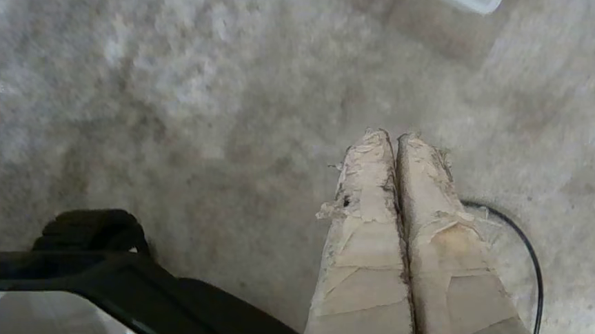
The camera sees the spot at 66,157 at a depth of 588 mm.
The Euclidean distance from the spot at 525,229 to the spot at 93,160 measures 534 mm.
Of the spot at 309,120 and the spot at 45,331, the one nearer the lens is the spot at 45,331.
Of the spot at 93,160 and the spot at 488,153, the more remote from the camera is the spot at 93,160.
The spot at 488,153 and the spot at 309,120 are 211 mm apart.
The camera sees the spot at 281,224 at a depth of 550 mm.
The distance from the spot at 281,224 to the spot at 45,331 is 275 mm.
